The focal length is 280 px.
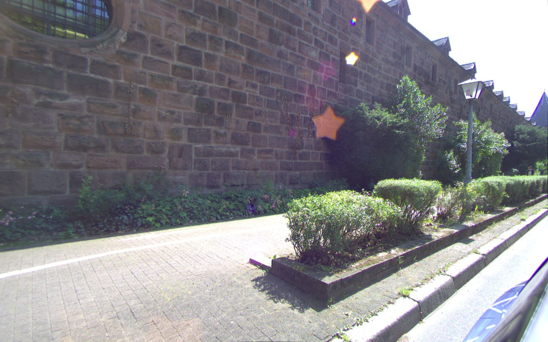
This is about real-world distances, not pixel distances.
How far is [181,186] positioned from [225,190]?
1.29 metres

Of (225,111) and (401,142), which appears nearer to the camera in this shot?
(225,111)

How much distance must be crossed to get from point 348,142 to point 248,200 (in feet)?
18.2

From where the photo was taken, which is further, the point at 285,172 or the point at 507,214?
the point at 285,172

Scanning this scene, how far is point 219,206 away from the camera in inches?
264

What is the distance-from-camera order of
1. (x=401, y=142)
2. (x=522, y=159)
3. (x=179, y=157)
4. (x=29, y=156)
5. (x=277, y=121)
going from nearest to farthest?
(x=29, y=156), (x=179, y=157), (x=277, y=121), (x=401, y=142), (x=522, y=159)

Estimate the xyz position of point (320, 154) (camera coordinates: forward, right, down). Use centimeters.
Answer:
(1109, 197, -48)

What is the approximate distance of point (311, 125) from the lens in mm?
10683

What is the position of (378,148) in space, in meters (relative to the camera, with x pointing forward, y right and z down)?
(11.18, 4.28, -0.74)

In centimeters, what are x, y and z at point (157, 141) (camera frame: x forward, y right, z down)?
(695, -278, -63)

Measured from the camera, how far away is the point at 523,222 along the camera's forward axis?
703 centimetres

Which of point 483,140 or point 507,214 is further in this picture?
point 483,140

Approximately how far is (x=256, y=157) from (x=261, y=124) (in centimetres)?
105

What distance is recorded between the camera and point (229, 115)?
27.2ft

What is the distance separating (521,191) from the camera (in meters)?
9.64

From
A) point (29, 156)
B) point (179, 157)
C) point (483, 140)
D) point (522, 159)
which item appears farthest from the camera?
point (522, 159)

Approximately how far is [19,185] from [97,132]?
1645 mm

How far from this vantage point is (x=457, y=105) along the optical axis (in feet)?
71.0

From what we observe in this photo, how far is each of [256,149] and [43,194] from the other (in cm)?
539

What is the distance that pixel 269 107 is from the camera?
9288 millimetres

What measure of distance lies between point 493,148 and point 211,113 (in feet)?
62.7

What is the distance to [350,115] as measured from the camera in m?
11.0

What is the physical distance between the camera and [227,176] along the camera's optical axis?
326 inches
